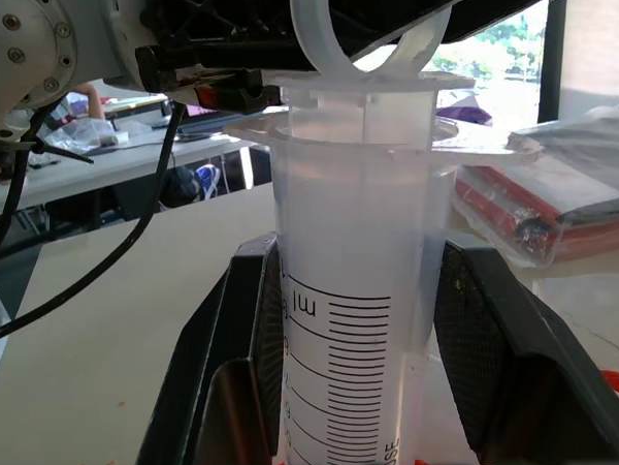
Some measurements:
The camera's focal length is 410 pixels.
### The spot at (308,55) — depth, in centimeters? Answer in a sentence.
The spot at (308,55) appears at a camera distance of 6.9 centimeters.

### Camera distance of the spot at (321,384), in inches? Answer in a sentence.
The spot at (321,384) lies at roughly 3.5 inches from the camera.

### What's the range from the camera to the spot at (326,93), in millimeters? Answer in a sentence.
The distance from the camera to the spot at (326,93) is 70 millimeters.

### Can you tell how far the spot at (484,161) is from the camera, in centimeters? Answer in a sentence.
The camera is separated from the spot at (484,161) by 6.9 centimeters.

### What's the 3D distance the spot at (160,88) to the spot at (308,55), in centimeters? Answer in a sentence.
Measured in 3D, the distance from the spot at (160,88) to the spot at (308,55) is 5.9 centimeters.

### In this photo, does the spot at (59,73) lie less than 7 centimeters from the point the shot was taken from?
no

